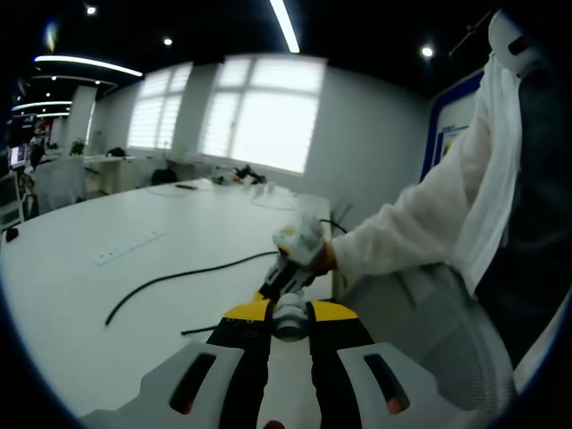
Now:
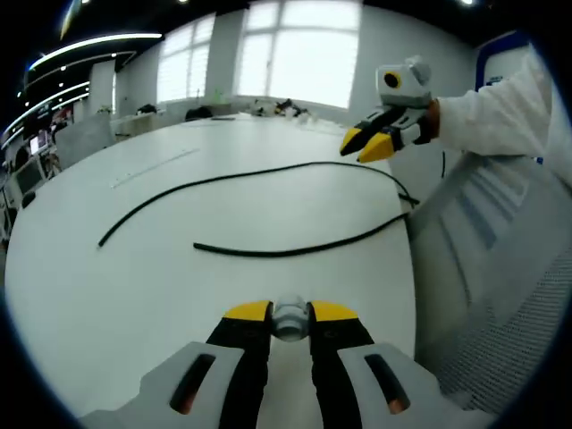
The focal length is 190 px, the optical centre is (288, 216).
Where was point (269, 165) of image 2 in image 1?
[226, 258]
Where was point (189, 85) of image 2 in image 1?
[159, 135]
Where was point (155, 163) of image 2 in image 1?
[131, 243]
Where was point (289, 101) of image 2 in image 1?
[248, 168]
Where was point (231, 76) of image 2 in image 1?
[198, 133]
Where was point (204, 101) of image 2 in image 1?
[169, 155]
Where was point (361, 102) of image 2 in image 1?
[315, 167]
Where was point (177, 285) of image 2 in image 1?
hidden
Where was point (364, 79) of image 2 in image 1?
[320, 144]
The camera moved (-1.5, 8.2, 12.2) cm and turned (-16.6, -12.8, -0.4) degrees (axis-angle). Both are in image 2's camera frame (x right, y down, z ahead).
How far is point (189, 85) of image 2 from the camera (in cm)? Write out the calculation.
In image 1: (159, 135)
Lens distortion: too large to triangulate
Depth ≈ 247.8 cm
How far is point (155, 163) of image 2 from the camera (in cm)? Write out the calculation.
In image 1: (131, 243)
Lens distortion: too large to triangulate
Depth ≈ 40.1 cm
